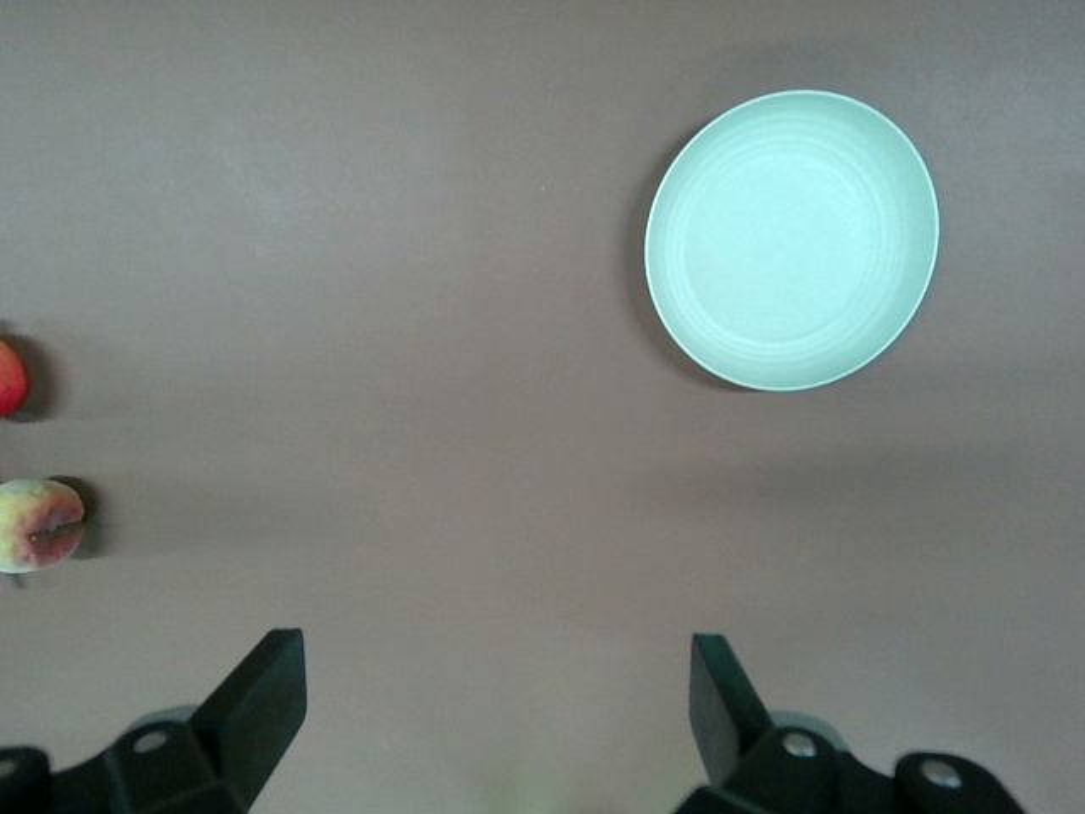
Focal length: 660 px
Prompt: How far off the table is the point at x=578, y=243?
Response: It's 0.000 m up.

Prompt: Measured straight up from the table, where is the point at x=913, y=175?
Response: It's 0.021 m up.

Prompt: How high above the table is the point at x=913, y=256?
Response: Its height is 0.020 m.

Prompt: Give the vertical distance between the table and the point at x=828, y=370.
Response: It's 0.022 m up.

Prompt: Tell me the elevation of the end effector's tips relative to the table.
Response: The tips are 0.398 m up.

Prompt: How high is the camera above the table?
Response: The camera is at 0.543 m.

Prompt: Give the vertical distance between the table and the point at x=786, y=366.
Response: Its height is 0.017 m.

